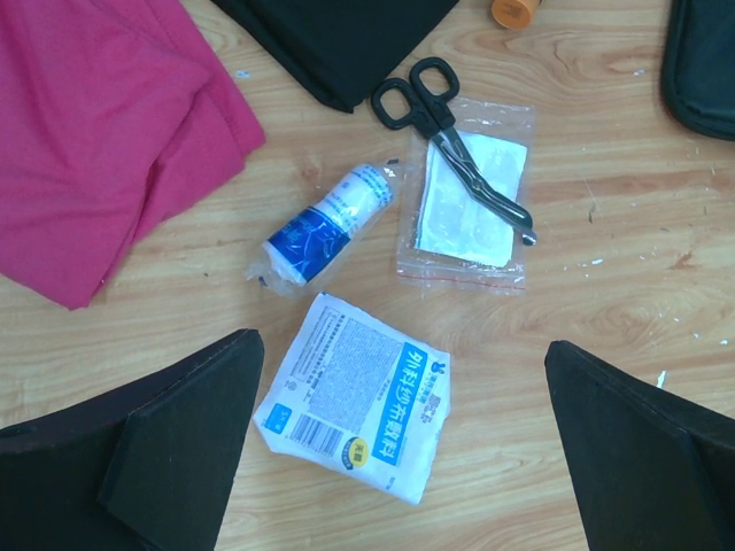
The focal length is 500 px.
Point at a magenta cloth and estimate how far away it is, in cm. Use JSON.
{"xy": [46, 127], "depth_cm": 26.8}
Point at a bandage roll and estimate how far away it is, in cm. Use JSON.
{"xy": [327, 224], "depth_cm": 28.6}
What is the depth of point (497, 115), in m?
0.35
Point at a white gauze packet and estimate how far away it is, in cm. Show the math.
Location: (356, 396)
Opposite edges: (281, 365), (441, 430)
Size in the image = √((441 - 281)² + (430 - 365)²) = 173 px
Real size ≈ 10.6 cm
Depth = focal length · real size / size in the image = 500 · 10.6 / 173 = 30.6 cm
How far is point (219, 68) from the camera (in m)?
0.30
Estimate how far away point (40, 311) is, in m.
0.28
